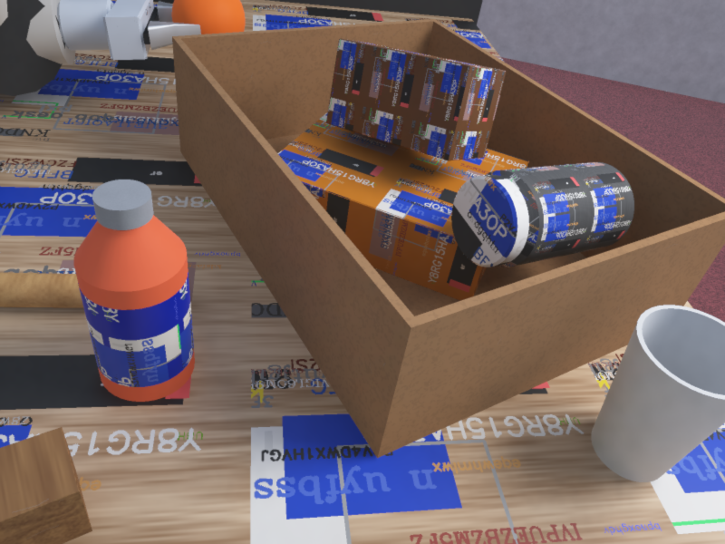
- Estimate depth: the box at column 414, row 100. Answer in centimetres. Format: JSON
- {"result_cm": 49.0}
- So how far is the box at column 414, row 100 from the bottle at column 136, row 295, in centimetres? Format: JSON
- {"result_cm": 27.3}
- Tell which is farther away: the jar at column 541, row 213 or the cup at column 657, row 401. Format: JSON
- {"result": "jar"}
- The jar at column 541, row 213 from pixel column 353, row 284, distance, in centimetres? Format: JSON
- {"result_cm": 14.4}
- Give the 3D distance separating pixel column 25, row 86 and the cup at column 657, row 401. Answer in centimetres. Format: JSON
- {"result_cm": 64.4}
- Which of pixel column 25, row 86 or the bottle at column 136, row 295 is the shorter distance from the camera? Format: JSON
- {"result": "bottle at column 136, row 295"}
